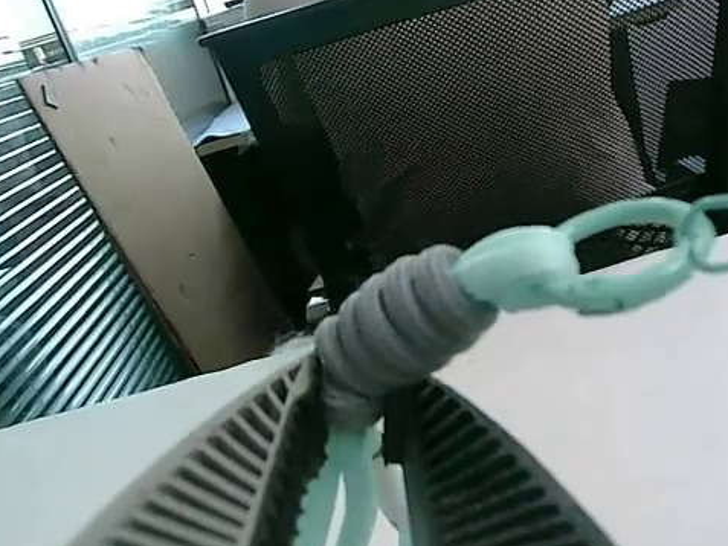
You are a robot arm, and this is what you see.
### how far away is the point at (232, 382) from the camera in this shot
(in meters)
0.489 m

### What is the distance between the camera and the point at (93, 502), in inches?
16.7 in

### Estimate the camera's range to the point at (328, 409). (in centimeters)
12.4 cm

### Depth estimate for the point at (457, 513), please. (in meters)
0.095 m

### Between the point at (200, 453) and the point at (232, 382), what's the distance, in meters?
0.396 m

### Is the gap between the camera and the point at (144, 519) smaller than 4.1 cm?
no

